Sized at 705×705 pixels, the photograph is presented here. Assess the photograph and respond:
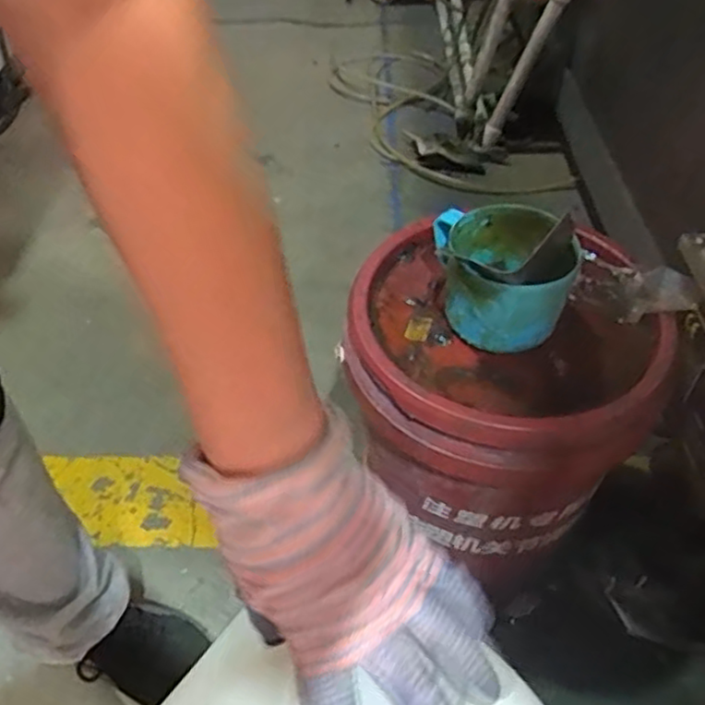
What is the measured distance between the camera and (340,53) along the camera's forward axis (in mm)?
1684

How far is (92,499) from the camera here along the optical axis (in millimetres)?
908

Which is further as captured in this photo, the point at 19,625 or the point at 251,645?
the point at 19,625

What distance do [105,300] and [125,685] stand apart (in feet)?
2.120

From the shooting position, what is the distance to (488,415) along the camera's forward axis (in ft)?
1.786

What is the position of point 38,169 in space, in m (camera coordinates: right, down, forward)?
(-0.661, -0.385, 1.427)

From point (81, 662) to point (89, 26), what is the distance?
2.161ft

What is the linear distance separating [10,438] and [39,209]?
0.908 m

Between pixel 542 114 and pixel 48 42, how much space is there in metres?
1.305

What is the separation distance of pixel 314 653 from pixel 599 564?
60.5 cm

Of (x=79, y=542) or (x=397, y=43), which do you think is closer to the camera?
(x=79, y=542)

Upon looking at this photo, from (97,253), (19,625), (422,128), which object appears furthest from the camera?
(422,128)

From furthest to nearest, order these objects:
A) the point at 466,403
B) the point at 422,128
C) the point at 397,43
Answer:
the point at 397,43, the point at 422,128, the point at 466,403

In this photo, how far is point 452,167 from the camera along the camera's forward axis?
139.0cm

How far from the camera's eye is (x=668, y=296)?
0.631 metres

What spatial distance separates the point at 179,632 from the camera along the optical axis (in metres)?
0.745

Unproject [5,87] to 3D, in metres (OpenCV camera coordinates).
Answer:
(-0.767, -0.586, 1.499)

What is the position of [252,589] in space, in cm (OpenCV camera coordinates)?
(-4.6, 10.8, 30.9)

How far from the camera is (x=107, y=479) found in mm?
925

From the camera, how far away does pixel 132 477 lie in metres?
0.928

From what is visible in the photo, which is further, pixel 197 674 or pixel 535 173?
pixel 535 173

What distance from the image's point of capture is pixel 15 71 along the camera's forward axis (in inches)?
58.90

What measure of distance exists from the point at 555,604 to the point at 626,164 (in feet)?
2.833
